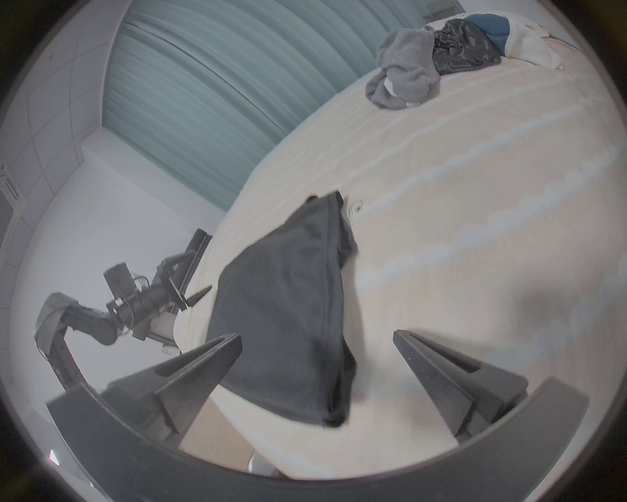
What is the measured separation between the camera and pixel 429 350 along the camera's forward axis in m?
0.061

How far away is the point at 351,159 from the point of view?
0.242 metres

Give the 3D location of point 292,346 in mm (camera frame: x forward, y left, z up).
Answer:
(131, 18, -80)

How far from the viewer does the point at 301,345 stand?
12.5cm

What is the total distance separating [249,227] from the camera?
0.438 m

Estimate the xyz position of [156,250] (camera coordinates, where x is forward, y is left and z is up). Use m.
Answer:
(1.859, 2.213, 0.011)

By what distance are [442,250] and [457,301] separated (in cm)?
3.7

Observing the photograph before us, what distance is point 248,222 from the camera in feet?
1.543

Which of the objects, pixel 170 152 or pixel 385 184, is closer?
pixel 385 184

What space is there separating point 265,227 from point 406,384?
0.338m

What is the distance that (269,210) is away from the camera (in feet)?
1.263

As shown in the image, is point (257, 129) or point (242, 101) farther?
point (257, 129)

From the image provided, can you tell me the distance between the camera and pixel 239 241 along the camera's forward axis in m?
0.438

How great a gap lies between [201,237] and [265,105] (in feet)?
6.053

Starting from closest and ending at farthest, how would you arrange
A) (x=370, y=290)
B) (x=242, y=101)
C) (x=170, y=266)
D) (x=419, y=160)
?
1. (x=370, y=290)
2. (x=419, y=160)
3. (x=170, y=266)
4. (x=242, y=101)

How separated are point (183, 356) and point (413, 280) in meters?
0.137

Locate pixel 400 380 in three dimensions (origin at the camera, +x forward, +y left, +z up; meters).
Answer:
(0.077, -0.051, -0.075)

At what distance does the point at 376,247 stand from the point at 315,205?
0.318 feet

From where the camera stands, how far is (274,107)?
44.36 inches

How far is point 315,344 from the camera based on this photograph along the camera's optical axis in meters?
0.118

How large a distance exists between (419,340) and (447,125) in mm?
226

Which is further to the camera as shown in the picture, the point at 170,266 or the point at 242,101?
the point at 242,101

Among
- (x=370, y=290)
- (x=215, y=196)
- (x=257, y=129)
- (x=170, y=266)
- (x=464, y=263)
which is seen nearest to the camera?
(x=464, y=263)
